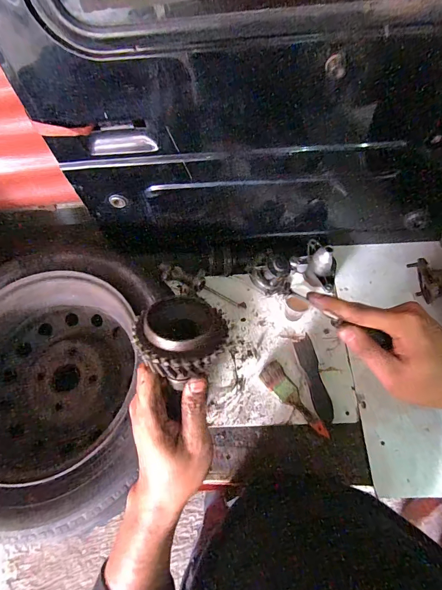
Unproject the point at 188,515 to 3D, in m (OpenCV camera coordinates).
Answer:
(-0.114, 0.771, 1.225)

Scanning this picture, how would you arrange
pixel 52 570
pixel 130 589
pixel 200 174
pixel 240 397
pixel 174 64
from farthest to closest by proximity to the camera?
pixel 52 570, pixel 240 397, pixel 200 174, pixel 174 64, pixel 130 589

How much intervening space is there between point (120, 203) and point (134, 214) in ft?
0.142

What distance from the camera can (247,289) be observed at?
0.845 m

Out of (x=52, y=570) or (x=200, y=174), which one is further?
(x=52, y=570)

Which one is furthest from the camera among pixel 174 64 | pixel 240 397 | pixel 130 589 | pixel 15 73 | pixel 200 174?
pixel 240 397

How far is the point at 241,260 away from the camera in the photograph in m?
0.841

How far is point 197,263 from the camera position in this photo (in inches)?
32.99

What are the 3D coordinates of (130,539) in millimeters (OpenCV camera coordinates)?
(-79, 212, 305)

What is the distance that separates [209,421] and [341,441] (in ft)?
0.889

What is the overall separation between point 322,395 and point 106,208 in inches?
23.78

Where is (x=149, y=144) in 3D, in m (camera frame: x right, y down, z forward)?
(-0.123, -0.258, 0.603)

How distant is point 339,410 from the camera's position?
2.390 feet

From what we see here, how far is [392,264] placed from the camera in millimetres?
836

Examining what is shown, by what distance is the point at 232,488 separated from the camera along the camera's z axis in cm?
69.4

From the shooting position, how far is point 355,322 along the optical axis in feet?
1.030

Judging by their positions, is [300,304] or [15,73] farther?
[300,304]

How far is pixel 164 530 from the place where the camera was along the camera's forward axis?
292 millimetres

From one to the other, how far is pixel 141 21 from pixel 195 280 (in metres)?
0.501

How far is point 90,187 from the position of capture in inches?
27.16

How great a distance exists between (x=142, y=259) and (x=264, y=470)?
1.682ft

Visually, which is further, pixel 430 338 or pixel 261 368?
pixel 261 368

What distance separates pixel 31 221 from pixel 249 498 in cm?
81.4
